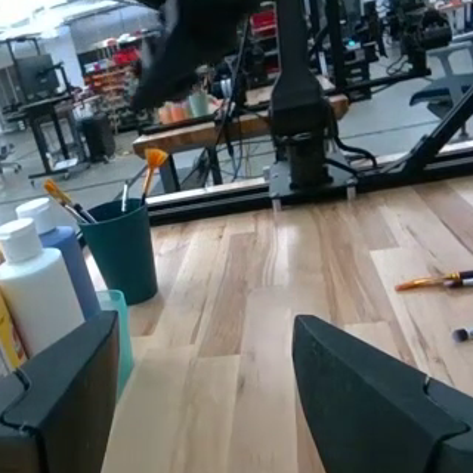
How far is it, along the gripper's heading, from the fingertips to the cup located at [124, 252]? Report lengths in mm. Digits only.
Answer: 357
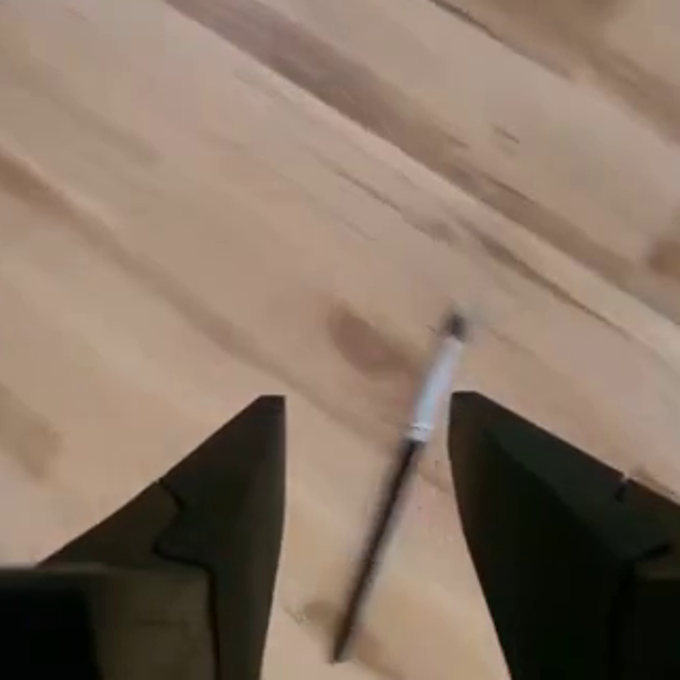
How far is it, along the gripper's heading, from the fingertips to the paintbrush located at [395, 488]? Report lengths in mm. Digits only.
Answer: 117
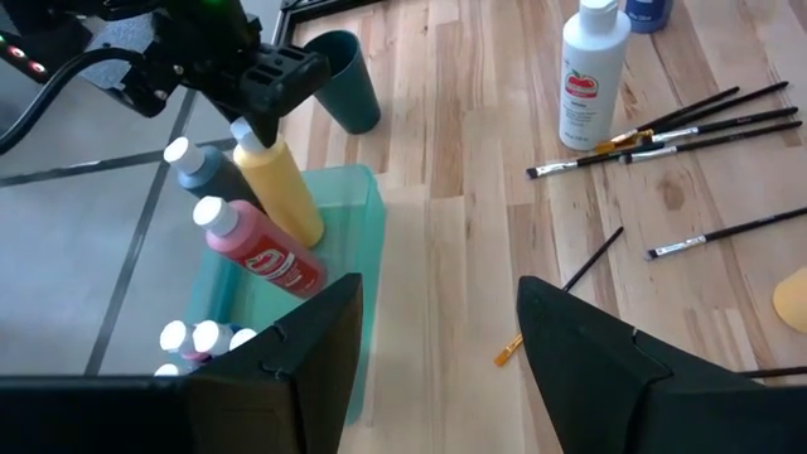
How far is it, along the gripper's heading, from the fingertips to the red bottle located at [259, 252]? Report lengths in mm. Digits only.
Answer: 222
